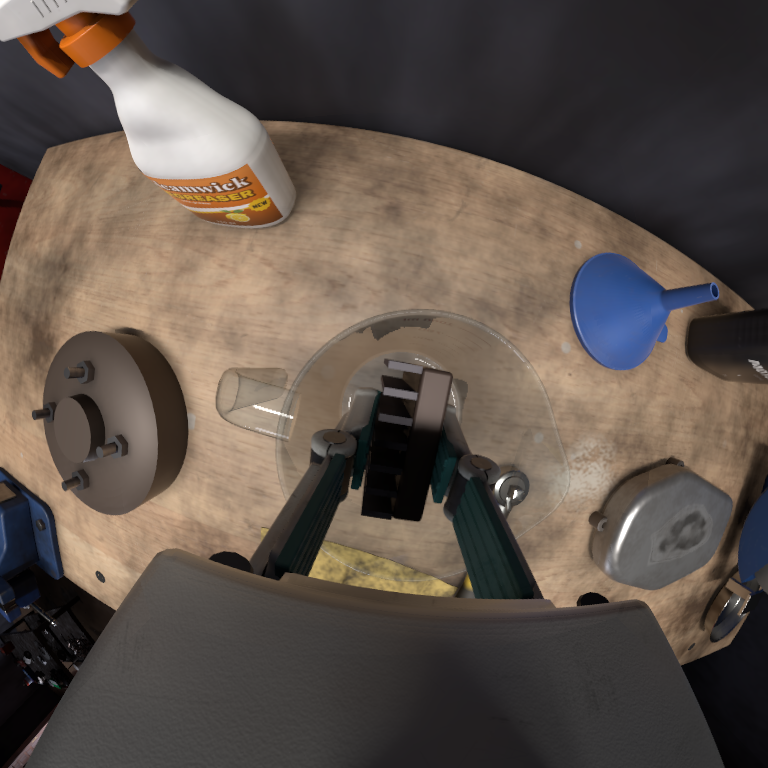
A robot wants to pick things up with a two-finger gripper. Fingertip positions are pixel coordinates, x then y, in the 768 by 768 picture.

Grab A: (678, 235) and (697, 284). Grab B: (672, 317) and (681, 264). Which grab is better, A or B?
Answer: B

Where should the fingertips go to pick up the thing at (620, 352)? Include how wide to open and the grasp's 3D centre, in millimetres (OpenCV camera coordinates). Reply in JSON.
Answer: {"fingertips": [[668, 272], [683, 326]], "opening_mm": 41, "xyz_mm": [213, -61, 182]}

